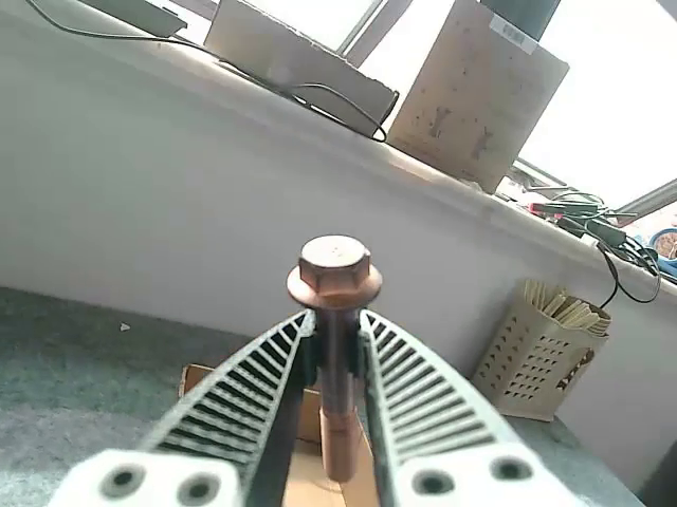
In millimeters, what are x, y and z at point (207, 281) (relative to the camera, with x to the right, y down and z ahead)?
(-145, 31, 527)

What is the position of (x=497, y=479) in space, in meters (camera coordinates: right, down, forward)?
(0.025, 0.035, 0.075)

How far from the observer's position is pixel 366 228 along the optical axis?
0.569 metres

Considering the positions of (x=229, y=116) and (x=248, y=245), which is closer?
(x=229, y=116)

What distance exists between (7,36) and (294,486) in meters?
0.426

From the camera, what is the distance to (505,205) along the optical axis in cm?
59.8

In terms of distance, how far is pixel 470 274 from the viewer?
658 mm

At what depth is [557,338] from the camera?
2.164ft

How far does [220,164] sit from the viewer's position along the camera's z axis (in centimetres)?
47.6

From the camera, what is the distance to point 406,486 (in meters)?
0.073

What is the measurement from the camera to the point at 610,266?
695 millimetres

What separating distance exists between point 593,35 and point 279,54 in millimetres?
707

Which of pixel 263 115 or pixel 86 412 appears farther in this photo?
pixel 263 115

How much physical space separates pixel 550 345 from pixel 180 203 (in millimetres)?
519

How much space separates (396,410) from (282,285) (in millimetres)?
475

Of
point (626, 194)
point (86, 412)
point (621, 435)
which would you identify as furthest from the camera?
point (626, 194)

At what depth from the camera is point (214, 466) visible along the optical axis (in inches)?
2.98
